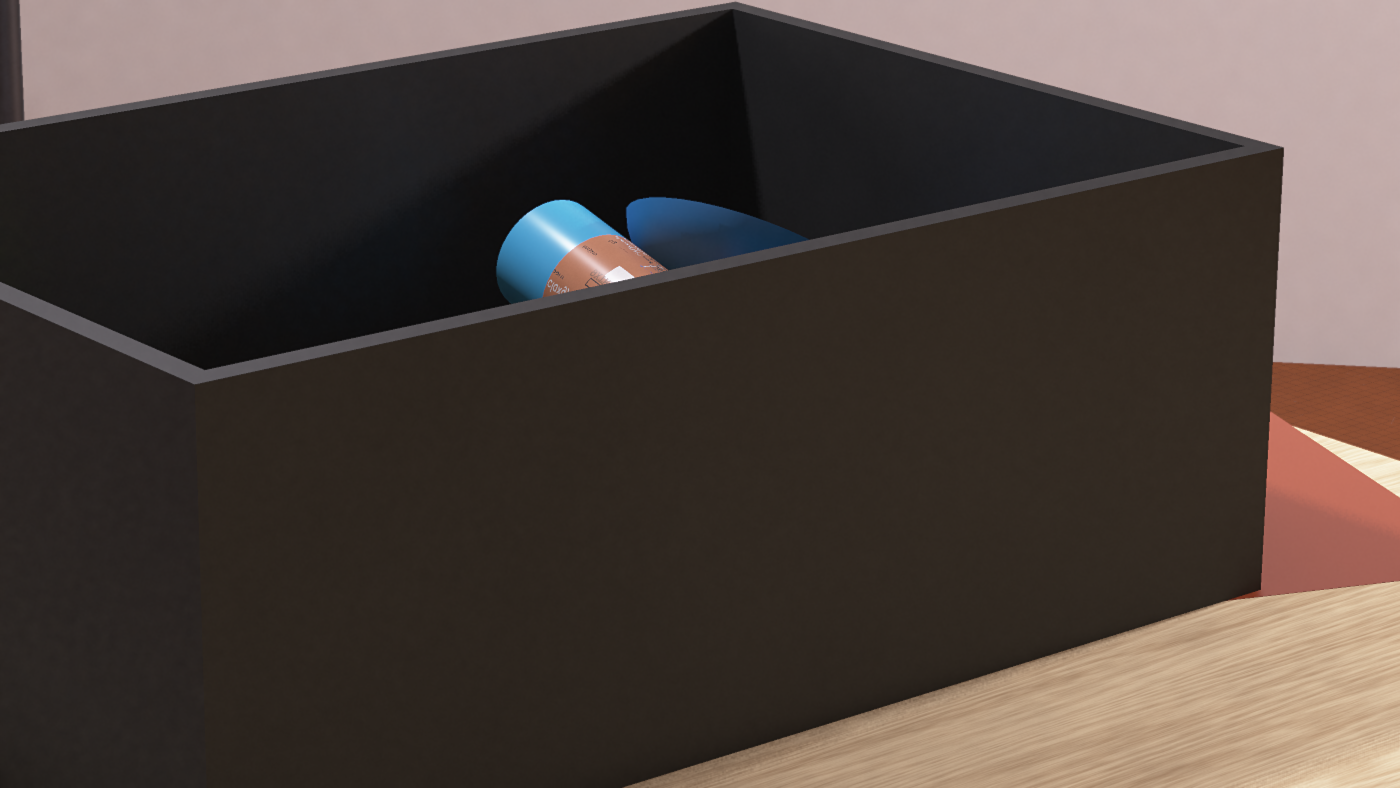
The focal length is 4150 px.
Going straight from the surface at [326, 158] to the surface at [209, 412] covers 0.50 metres.
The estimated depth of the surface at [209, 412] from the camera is 1.58 metres.
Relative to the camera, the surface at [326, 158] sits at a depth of 2.07 metres.
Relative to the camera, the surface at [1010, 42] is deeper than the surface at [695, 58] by 3.13 metres.
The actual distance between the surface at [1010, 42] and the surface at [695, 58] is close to 3.17 metres.
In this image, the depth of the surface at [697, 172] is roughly 2.22 metres.
